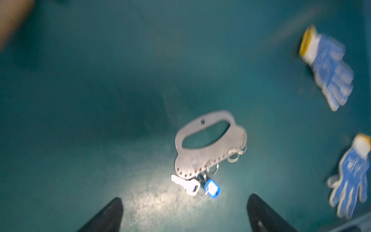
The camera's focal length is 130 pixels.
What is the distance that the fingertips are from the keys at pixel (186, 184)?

13.4 cm.

